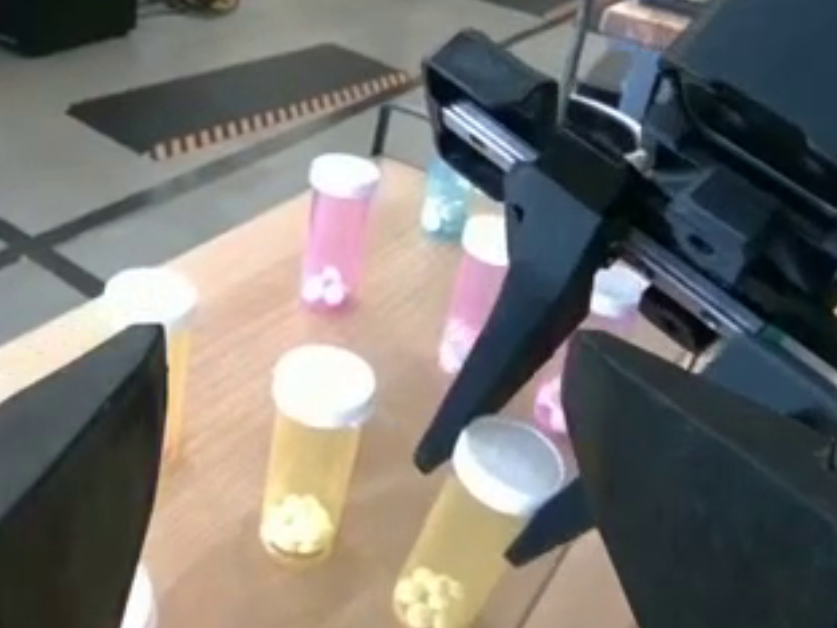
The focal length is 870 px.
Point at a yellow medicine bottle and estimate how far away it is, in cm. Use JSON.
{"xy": [325, 377], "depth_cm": 22.8}
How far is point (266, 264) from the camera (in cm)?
38.5
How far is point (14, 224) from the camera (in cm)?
227.9
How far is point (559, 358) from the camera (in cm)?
33.9
